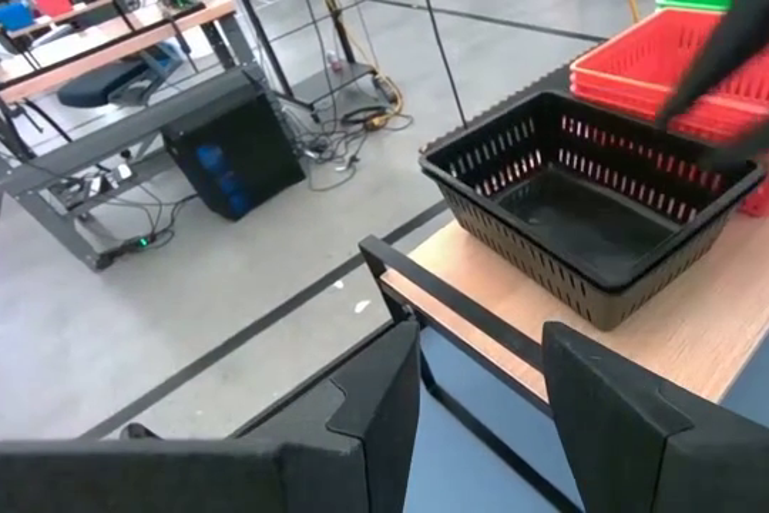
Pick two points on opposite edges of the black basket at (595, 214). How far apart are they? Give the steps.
Real span: about 11.2 cm
Edges: (517, 268), (629, 117)
Span in pixels = sqrt((629 - 517)^2 + (268 - 117)^2) = 188 px
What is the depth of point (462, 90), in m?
2.90
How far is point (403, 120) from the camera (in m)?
2.80
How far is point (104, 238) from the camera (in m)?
2.51
